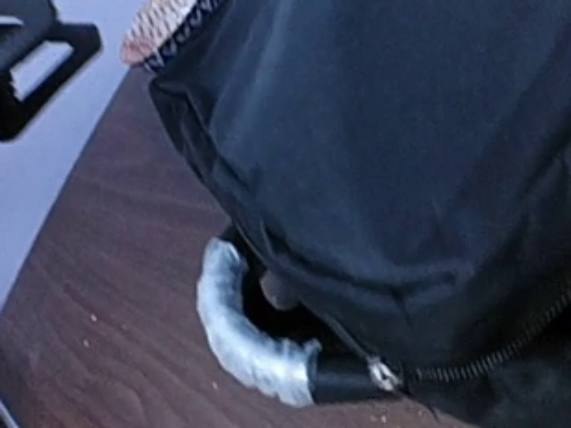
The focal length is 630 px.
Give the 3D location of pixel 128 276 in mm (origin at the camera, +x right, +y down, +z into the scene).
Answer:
(-125, 51, 491)

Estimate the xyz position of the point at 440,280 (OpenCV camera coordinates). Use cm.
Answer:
(3.5, 1.5, 13.9)

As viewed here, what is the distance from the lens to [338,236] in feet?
0.53

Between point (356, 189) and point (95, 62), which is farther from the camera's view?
point (95, 62)

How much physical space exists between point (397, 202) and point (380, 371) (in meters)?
0.05

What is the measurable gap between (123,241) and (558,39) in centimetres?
44.0

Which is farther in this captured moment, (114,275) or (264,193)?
(114,275)

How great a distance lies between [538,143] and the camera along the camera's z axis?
0.422 ft

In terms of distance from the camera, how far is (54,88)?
0.31m

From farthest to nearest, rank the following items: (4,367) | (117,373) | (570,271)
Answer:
(4,367)
(117,373)
(570,271)

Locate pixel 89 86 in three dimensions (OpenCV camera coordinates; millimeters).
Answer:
(-232, -144, 707)

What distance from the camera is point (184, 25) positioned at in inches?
20.19

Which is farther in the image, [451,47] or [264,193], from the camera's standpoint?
[264,193]

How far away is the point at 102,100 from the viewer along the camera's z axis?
0.72m

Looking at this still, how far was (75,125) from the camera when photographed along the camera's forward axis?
27.79 inches

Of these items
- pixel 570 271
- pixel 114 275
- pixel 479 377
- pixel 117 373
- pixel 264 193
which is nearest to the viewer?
pixel 570 271

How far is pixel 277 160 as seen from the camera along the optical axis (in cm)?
18.6

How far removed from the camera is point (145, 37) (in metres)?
0.55

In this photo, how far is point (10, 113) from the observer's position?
31.2 cm

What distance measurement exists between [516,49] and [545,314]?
0.07 metres

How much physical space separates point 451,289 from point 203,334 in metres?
0.28

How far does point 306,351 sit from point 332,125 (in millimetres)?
95

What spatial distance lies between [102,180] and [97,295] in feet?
0.45
